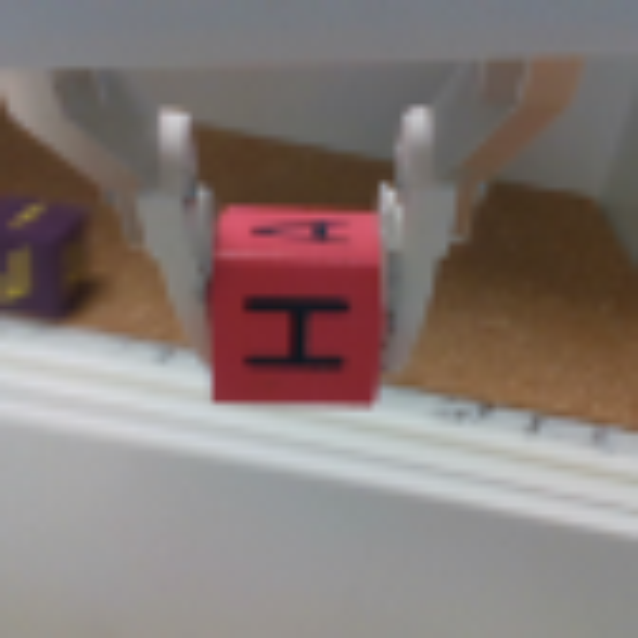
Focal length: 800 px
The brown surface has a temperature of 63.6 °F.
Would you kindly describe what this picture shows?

A pale two-fingered gripper holds a red block with black letters near a white edge, with a purple block with yellow markings to the left on a brown, cork-like surface.

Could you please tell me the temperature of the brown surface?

The brown surface has a temperature of 63.6 °F.

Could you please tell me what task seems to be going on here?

A gripper seems to be picking up or moving a red letter block.

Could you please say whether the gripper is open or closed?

Closed around a block

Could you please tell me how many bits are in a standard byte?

Eight bits

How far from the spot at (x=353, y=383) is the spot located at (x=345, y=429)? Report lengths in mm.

Roughly 93 millimetres.

